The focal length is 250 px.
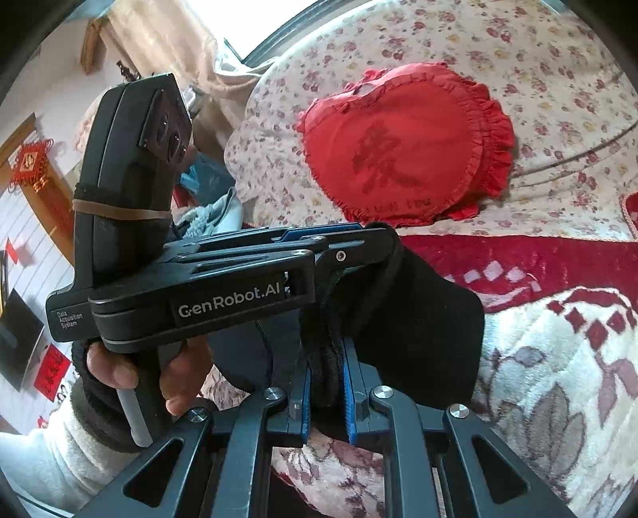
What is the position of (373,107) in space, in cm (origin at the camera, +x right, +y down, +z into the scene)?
(8.9, -29.6, 33.0)

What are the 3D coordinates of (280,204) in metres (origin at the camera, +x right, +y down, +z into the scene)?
(-0.126, -0.246, 0.733)

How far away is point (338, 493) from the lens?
17.6cm

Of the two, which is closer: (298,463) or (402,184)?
(298,463)

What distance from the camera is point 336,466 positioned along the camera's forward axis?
0.190 m

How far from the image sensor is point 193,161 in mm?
898

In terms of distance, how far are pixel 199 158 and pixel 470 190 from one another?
1.097 meters

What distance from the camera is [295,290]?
0.282 ft

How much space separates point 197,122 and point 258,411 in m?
1.475

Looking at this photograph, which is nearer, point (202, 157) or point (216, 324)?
point (216, 324)

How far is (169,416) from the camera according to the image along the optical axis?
107mm

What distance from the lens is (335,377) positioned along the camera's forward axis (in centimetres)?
11.3

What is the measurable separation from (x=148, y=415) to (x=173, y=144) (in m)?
0.143

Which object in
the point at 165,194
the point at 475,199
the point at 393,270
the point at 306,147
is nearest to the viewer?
the point at 165,194

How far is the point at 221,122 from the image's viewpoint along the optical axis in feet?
3.368

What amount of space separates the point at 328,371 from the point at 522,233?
35.0 centimetres

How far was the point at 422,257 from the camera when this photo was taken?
31.0cm
